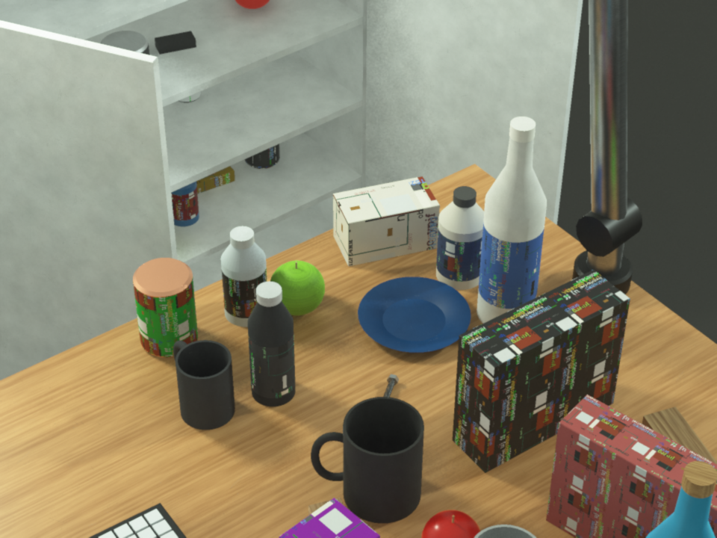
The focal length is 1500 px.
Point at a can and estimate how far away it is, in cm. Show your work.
Position in the image: (165, 305)
Endpoints: (161, 258), (170, 356)
Span in the image = sqrt((170 - 161)**2 + (356 - 258)**2) = 98 px
Real span ~ 12.6 cm
Depth = focal length * real span / span in the image = 1500 * 12.6 / 98 = 192.9 cm
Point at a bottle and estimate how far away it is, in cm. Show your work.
Position in the image: (242, 275)
Endpoints: (221, 277), (265, 275)
Span in the image = sqrt((265 - 221)**2 + (277 - 275)**2) = 44 px
Real span ~ 5.6 cm
Depth = focal length * real span / span in the image = 1500 * 5.6 / 44 = 190.9 cm
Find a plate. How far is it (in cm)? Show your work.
Position in the image: (414, 314)
Endpoints: (358, 314), (470, 314)
Span in the image = 470 - 358 = 112 px
Real span ~ 14.6 cm
Depth = focal length * real span / span in the image = 1500 * 14.6 / 112 = 195.5 cm
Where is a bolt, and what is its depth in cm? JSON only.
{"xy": [390, 384], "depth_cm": 185.5}
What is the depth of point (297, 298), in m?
1.922
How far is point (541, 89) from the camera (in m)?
2.573
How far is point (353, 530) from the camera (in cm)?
152.8
